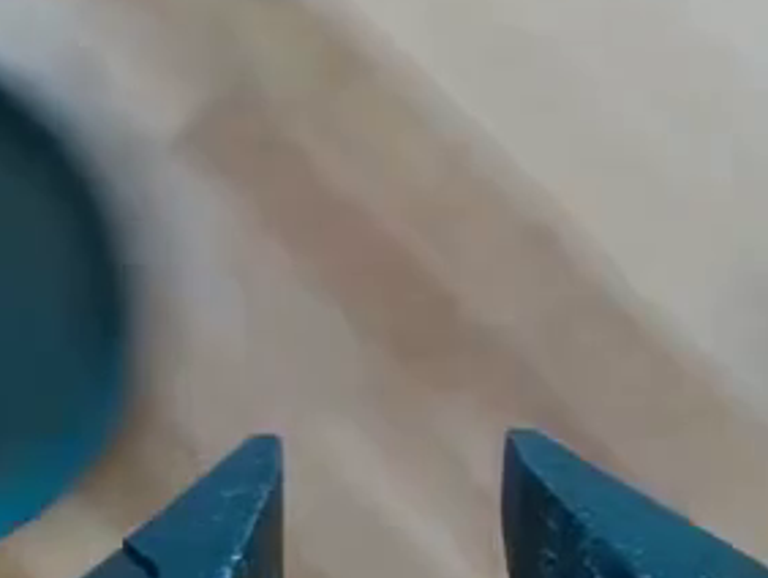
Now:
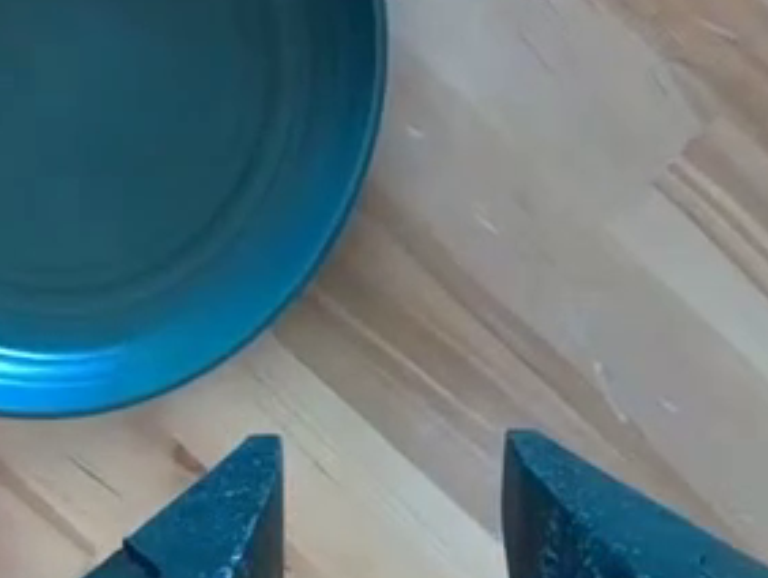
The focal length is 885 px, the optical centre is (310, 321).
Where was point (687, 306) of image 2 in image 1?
[372, 502]
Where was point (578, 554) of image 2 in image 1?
on the gripper
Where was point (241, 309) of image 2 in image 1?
[42, 491]
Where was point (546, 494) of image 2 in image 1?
on the gripper
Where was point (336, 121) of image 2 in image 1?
[110, 363]
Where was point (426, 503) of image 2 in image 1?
out of view
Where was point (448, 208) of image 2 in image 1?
[201, 419]
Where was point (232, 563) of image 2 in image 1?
on the gripper
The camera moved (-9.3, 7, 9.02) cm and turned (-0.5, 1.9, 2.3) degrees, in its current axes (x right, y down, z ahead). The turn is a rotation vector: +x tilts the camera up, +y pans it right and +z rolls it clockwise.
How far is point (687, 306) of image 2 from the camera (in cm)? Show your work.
In image 1: (372, 502)
Lens distortion: small
Corrected for the turn = (372, 502) rotated by (0.5, -1.9, -2.3) degrees = (350, 492)
Parallax in x = 350 − 687 = -337 px
Pixels from centre = 350 − 310 = 40 px
Depth = (focal length × move right − pixels from centre × move ahead) ÷ parallax = (885 × (-9.3) − 40 × 9.02) ÷ (-337) = (-8230.5 − 360.8) ÷ (-337) = -8591.3 ÷ (-337) = 25.5 cm
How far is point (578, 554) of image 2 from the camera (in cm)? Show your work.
In image 1: it moves with the camera, so can't triangulate
Estimated depth ≈ 7.9 cm
